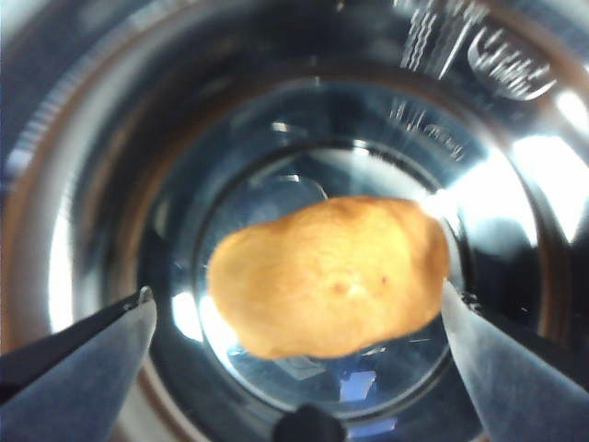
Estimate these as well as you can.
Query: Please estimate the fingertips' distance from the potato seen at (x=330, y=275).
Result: Roughly 1.5 centimeters.
